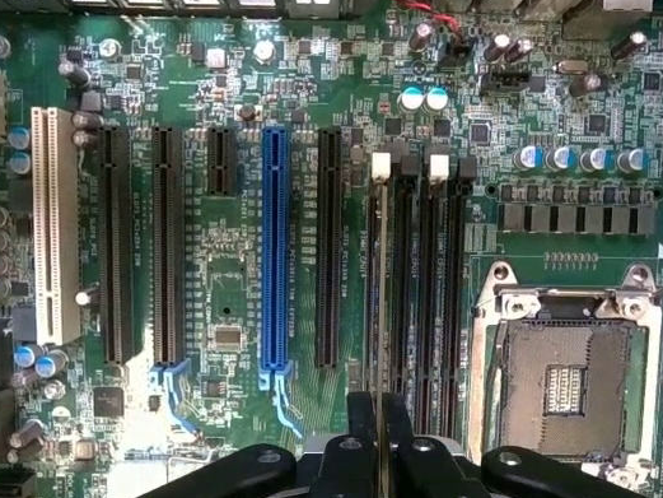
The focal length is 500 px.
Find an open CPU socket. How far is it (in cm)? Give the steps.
Position in the image: (565, 389)
Endpoints: (470, 370), (658, 377)
Apparent size = sqrt((658 - 470)^2 + (377 - 370)^2) = 188 px
Real size ≈ 7.7 cm
Distance = focal length * real size / apparent size = 500 * 7.7 / 188 = 20.5 cm
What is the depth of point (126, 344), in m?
0.192
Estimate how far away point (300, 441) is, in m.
0.201
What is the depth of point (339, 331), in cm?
19.8
